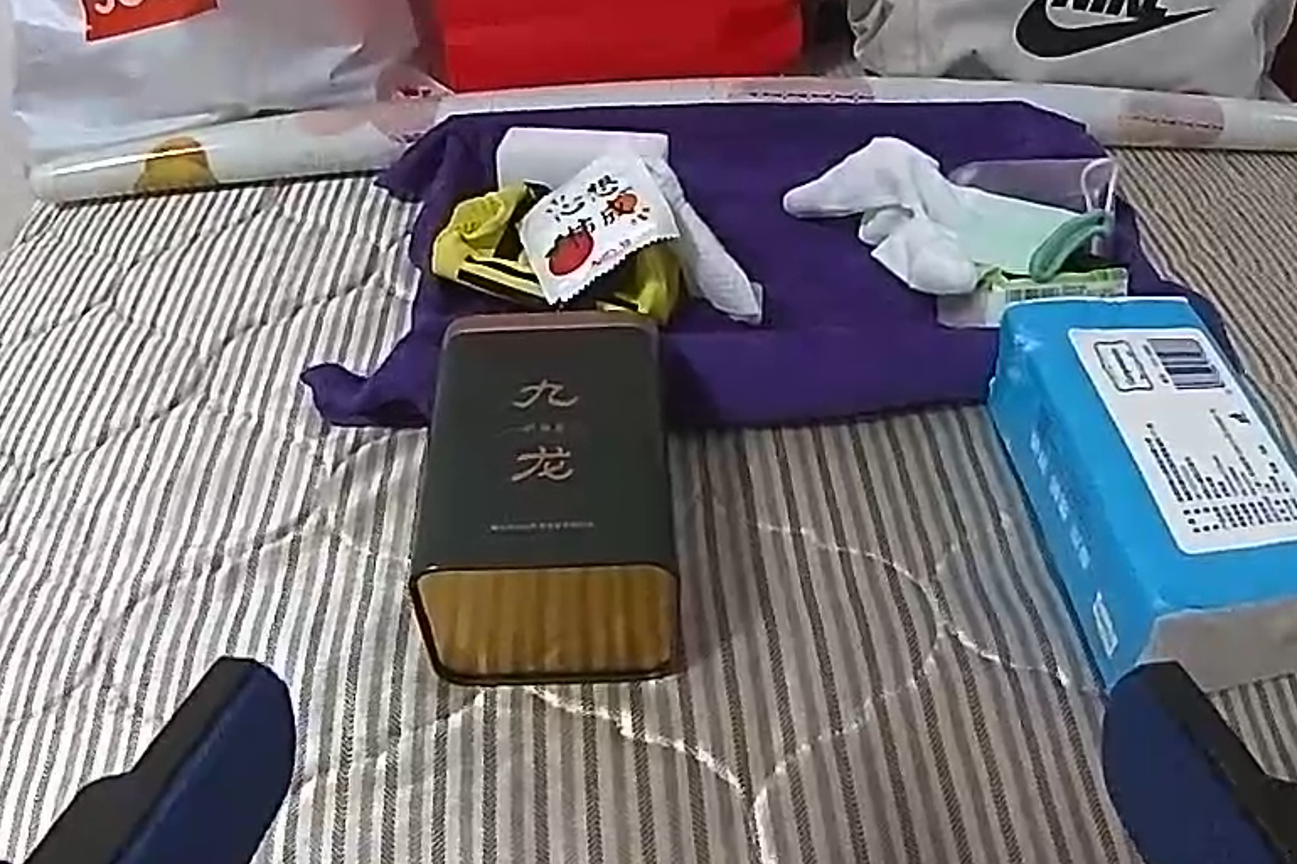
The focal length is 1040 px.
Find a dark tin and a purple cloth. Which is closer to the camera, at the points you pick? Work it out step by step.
Dark tin: pixel (549, 502), depth ≈ 30.8 cm
Purple cloth: pixel (819, 292), depth ≈ 48.4 cm
Depths: 30.8 < 48.4
Closer: dark tin
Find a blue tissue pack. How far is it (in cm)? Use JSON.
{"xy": [1164, 485], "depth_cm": 32.0}
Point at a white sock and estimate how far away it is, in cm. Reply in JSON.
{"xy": [895, 208], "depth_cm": 47.3}
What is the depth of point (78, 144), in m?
0.54
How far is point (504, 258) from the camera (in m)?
0.45
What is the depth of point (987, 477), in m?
0.41
